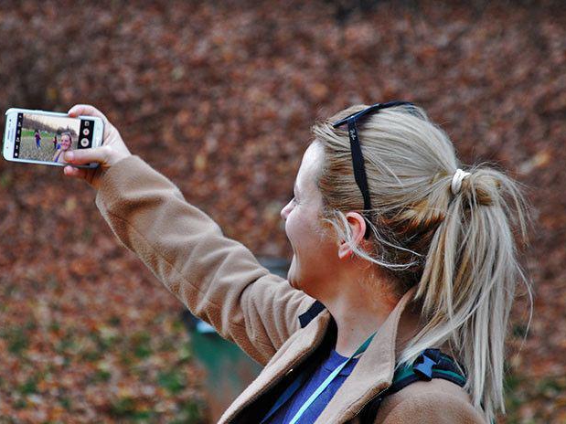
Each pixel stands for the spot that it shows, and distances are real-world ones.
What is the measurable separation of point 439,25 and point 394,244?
21554mm

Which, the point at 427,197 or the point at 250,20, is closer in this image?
the point at 427,197

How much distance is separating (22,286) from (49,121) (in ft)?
37.7

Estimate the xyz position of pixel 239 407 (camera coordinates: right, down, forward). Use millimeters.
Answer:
(-111, 495, 4049)

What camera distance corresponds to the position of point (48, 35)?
75.6ft

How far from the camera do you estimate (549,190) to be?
18012mm

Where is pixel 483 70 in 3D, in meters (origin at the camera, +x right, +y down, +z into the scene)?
(2.78, -1.96, 22.23)

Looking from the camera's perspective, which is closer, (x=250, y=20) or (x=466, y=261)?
(x=466, y=261)

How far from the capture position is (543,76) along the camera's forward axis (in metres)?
21.6

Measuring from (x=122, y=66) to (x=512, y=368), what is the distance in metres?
10.9

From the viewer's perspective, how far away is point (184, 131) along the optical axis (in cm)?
2048

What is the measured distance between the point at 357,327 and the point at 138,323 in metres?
11.2

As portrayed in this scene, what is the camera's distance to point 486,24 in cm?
2492

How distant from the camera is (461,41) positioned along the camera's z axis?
2383 cm

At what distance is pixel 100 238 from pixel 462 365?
1418 cm

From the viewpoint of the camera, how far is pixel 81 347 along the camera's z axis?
13.9 m

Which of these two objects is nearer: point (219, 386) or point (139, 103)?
point (219, 386)

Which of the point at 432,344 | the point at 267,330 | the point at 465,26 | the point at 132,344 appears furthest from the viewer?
the point at 465,26

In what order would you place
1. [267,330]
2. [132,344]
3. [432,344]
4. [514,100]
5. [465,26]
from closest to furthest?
[432,344]
[267,330]
[132,344]
[514,100]
[465,26]

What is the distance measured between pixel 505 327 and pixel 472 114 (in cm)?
1697

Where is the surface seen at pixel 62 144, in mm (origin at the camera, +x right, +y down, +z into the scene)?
(-656, -200, 4750)

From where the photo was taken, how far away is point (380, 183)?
12.6 ft

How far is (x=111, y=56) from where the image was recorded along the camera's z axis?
2269cm
